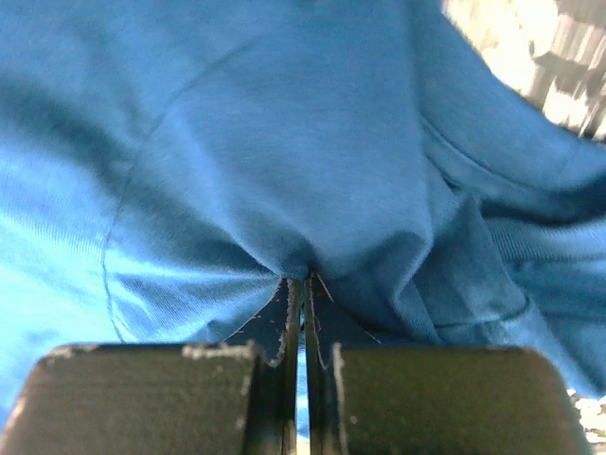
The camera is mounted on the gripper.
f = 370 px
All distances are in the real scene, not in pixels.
Straight-line distance, the spot at x=206, y=333 to the spot at x=91, y=41: 0.105 m.
Looking through the camera, the spot at x=91, y=41 is about 0.094 m away.
From the lens, the spot at x=407, y=218 is about 0.104 m away.
